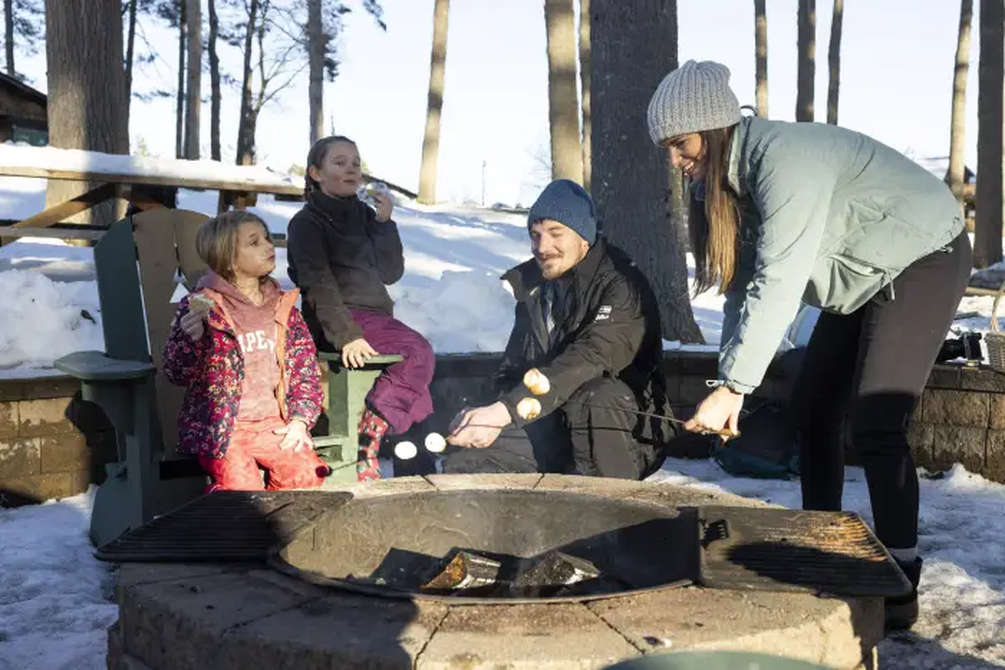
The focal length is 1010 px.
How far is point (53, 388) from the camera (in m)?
4.469
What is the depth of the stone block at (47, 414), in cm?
449.6
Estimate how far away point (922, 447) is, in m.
5.242
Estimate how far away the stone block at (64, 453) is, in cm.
457.8
